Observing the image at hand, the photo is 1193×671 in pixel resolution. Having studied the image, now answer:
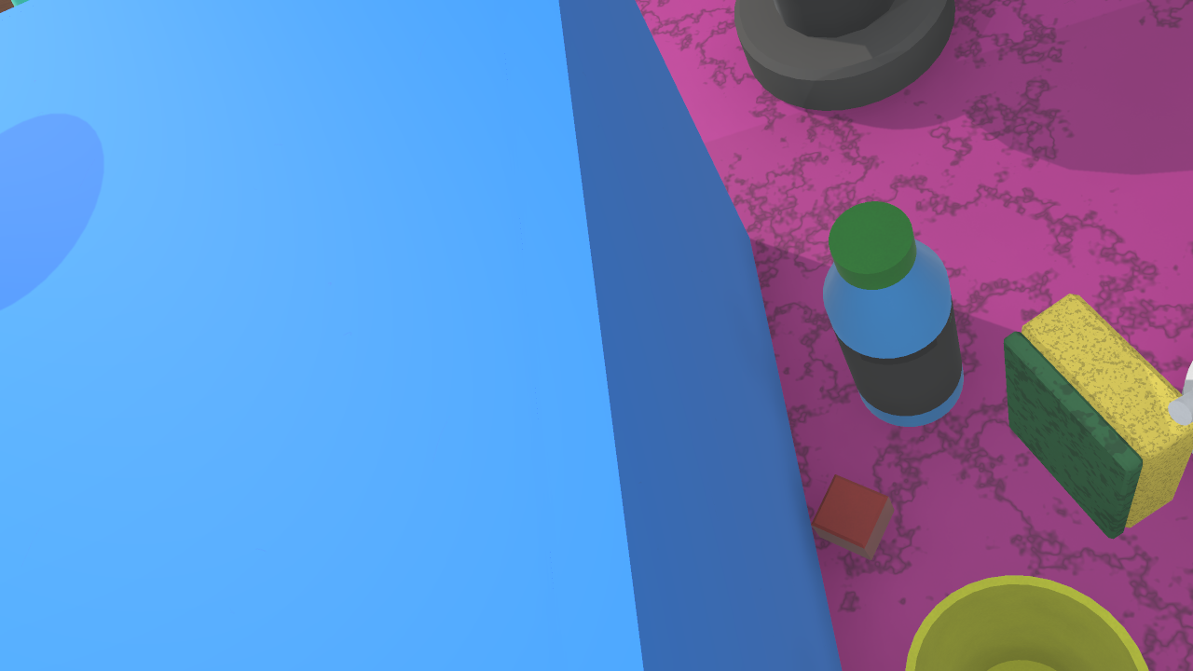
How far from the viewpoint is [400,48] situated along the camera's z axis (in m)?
0.290

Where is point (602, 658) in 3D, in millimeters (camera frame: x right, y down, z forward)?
(1, 61, 198)

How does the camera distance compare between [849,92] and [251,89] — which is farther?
[849,92]

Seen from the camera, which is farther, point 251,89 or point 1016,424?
point 1016,424

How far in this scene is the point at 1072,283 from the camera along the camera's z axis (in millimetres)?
485

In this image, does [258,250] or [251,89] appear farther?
[251,89]

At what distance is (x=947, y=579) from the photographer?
45.2 centimetres

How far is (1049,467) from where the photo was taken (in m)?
0.389

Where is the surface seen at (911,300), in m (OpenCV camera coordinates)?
(0.119, -0.013, 0.391)

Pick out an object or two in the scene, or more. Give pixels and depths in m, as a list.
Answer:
- sponge [1095,414]: 0.314 m

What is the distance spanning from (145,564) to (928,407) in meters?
0.337

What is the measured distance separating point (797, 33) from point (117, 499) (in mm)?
427

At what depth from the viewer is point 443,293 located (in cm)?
24.9

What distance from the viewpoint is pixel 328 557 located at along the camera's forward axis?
0.754ft

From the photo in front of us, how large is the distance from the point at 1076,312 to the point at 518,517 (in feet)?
0.679

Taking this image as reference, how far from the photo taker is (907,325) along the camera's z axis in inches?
15.62

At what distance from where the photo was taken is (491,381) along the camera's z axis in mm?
233

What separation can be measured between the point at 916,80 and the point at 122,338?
1.420ft
